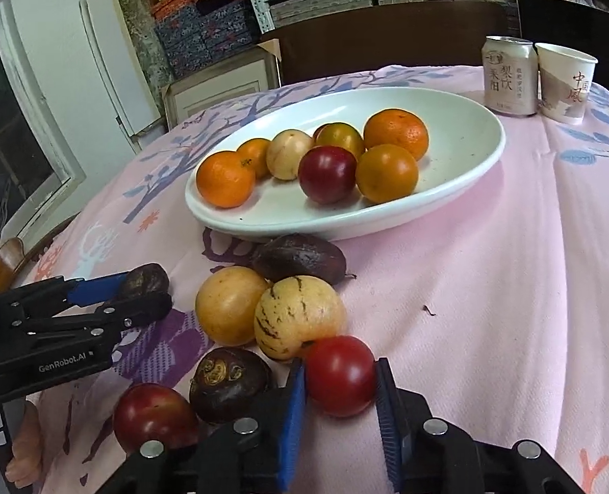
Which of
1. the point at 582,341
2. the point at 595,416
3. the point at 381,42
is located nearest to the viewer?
the point at 595,416

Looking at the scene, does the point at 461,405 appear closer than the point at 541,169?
Yes

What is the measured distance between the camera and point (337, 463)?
0.099 m

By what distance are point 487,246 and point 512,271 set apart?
0.023 meters

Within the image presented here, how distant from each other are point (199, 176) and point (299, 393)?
18.1cm

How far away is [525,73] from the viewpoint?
230 millimetres

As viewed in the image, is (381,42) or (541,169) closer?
(541,169)

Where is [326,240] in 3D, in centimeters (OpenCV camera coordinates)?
(1.2, -0.3, 16.5)

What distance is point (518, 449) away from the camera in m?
0.051

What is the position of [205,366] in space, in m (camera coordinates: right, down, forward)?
(-0.045, 0.052, 0.129)

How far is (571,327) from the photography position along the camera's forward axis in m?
0.100

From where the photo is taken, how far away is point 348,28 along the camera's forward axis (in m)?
0.922

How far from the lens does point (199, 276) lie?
0.209m

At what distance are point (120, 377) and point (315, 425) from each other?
13.7cm

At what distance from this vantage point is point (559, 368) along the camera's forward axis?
9.0cm

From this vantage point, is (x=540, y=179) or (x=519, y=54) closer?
(x=540, y=179)

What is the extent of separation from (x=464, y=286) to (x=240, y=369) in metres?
0.112

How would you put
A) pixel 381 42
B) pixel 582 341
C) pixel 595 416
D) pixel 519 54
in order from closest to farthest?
pixel 595 416 → pixel 582 341 → pixel 519 54 → pixel 381 42

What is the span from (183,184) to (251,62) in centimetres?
100.0

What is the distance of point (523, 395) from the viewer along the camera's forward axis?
3.53 inches

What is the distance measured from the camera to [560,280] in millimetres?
119

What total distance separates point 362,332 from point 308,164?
0.109m

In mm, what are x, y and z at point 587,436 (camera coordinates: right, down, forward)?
(105, 68, 64)
